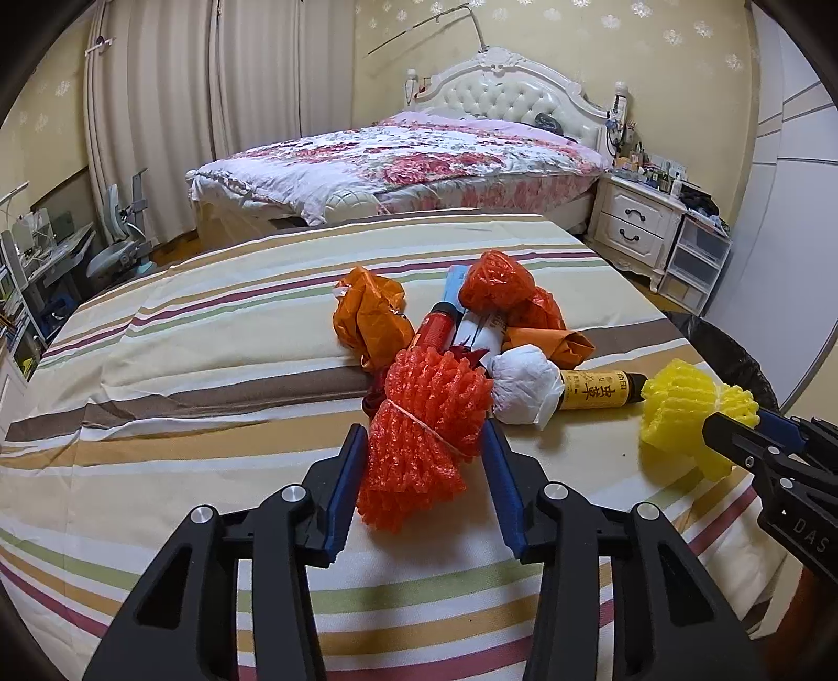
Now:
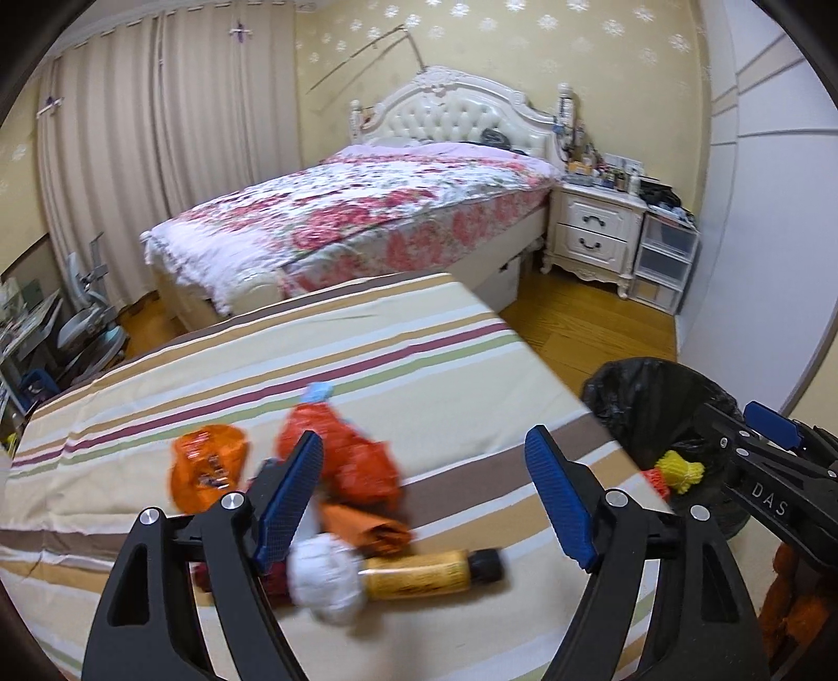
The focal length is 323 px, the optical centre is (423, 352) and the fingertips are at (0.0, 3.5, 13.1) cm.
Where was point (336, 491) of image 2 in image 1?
[515, 322]
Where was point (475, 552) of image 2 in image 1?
[627, 373]
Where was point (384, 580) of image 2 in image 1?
[575, 381]
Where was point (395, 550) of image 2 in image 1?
[578, 360]
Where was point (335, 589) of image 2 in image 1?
[548, 381]
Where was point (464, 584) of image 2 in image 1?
[625, 396]
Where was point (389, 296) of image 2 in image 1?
[499, 221]
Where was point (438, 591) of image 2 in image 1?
[608, 399]
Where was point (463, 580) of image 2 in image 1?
[626, 390]
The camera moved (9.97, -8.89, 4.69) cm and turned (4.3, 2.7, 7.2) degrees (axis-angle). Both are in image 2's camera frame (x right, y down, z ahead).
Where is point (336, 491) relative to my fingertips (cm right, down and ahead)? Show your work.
Same point in image 1: (515, 322)
Lens distortion: too large to triangulate
Depth by eye ≈ 15.7 cm
Right of the camera ≈ -4.7 cm
Down from the camera ≈ 7.5 cm
Offset = (right, down, depth) - fingertips = (-4.7, 7.5, 15.7) - (0.0, 3.5, 13.1) = (-4.7, 4.0, 2.6) cm
Between the fingers? no
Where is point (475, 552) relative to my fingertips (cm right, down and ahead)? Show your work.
Same point in image 1: (627, 373)
Lens distortion: too large to triangulate
Depth by eye ≈ 13.8 cm
Right of the camera ≈ 2.6 cm
Down from the camera ≈ 10.1 cm
Offset = (right, down, depth) - fingertips = (2.6, 10.1, 13.8) - (0.0, 3.5, 13.1) = (2.6, 6.6, 0.7) cm
Between the fingers? no
